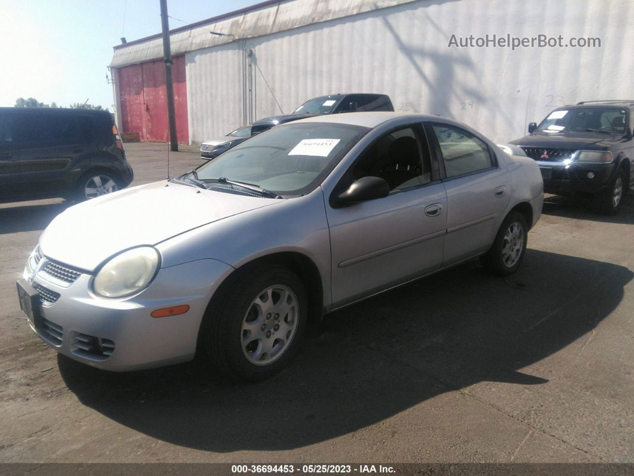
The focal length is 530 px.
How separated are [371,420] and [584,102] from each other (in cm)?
994

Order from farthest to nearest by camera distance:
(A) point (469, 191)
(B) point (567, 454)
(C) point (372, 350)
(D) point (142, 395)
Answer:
(A) point (469, 191)
(C) point (372, 350)
(D) point (142, 395)
(B) point (567, 454)

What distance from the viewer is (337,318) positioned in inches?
161

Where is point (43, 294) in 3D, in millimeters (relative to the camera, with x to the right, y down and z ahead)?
(-1491, 310, 2877)

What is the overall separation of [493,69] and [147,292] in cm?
1255

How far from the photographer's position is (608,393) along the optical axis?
3.04m

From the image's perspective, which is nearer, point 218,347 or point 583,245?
point 218,347

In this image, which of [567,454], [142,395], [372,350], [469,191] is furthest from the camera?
[469,191]

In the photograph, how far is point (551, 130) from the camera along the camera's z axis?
914 centimetres

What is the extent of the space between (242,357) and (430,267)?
1.81 meters

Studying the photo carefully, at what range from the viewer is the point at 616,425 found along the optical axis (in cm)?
273

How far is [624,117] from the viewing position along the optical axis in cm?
859

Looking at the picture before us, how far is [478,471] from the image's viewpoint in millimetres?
2383

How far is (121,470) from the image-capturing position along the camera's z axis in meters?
2.36

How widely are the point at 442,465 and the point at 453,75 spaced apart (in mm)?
13002

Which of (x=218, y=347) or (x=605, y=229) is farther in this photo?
(x=605, y=229)

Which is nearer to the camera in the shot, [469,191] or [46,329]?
[46,329]

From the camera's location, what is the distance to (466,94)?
13766mm

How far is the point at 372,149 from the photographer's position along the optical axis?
3707mm

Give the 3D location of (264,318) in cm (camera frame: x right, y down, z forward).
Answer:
(-30, 47, 305)

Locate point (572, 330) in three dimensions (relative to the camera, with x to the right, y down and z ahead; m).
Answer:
(1.87, 0.68, 3.87)

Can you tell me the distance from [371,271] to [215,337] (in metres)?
1.25

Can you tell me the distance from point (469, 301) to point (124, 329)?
2.92m
